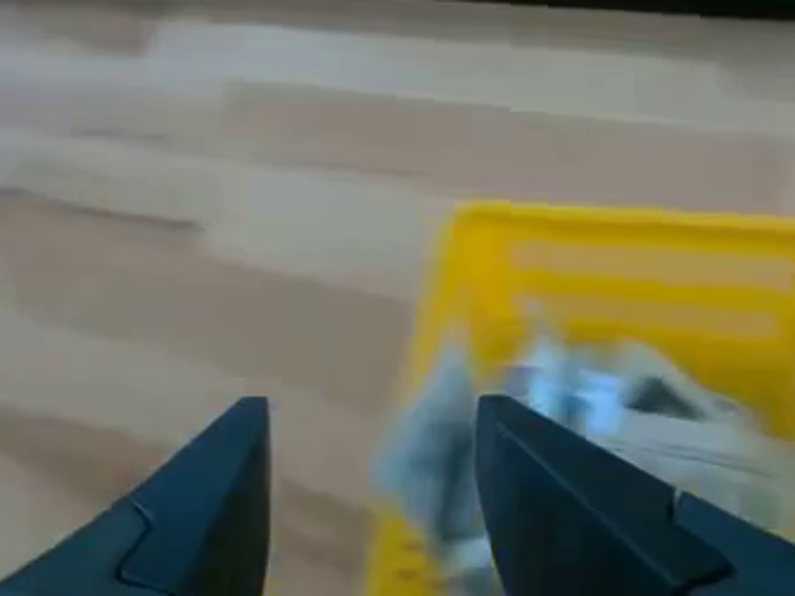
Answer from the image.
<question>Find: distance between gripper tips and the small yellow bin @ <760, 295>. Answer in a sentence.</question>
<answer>The small yellow bin @ <760, 295> lies roughly 6in from the fingertips.</answer>
